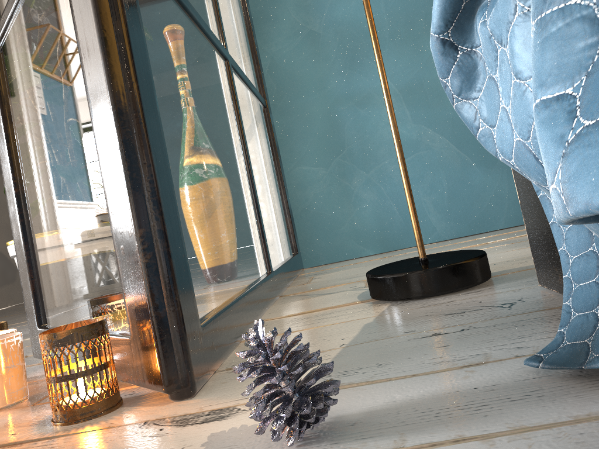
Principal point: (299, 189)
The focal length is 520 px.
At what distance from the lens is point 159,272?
2.00 feet

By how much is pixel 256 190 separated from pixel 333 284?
0.32 m

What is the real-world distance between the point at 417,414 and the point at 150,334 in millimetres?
328

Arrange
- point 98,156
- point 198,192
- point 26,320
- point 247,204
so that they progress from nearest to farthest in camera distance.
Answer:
1. point 98,156
2. point 198,192
3. point 247,204
4. point 26,320

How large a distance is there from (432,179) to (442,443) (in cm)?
163

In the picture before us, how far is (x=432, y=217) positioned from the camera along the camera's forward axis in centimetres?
193

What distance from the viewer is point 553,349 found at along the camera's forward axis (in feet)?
1.52

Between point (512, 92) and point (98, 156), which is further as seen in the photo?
point (98, 156)

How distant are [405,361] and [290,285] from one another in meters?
0.97

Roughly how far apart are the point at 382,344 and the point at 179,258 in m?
0.28

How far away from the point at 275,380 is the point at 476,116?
275 mm

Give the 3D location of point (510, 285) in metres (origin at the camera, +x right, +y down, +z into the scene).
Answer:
(0.35, 0.16, 0.86)

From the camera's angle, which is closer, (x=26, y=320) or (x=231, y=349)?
(x=231, y=349)

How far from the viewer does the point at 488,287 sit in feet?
2.89

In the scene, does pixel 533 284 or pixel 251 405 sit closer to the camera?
pixel 251 405

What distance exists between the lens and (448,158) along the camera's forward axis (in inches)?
76.1

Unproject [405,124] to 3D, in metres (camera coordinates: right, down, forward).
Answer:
(0.40, -0.24, 1.95)

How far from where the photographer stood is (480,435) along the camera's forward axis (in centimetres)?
36

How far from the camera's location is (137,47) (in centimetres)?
66

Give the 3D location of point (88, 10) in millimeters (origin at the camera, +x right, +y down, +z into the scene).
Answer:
(-259, -219, 636)

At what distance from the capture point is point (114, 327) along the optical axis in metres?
0.72

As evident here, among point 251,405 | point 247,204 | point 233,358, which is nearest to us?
point 251,405

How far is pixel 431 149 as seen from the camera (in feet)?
6.36
